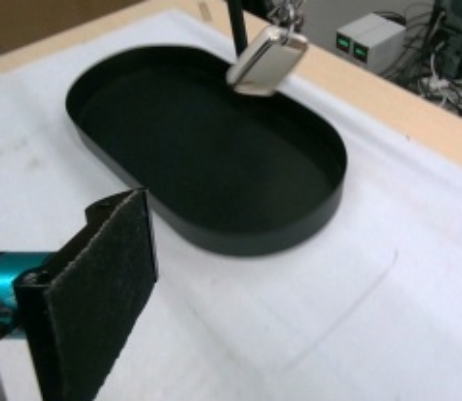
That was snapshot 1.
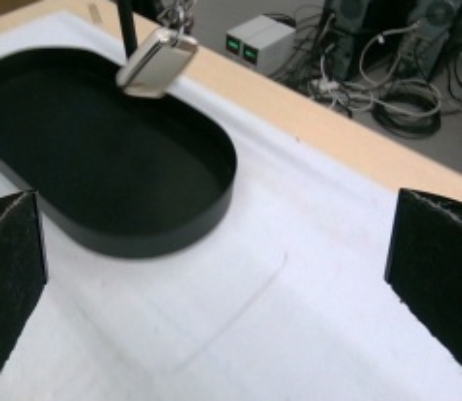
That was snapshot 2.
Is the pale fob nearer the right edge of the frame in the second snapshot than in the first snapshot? No.
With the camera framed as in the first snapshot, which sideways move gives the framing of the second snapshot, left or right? Right.
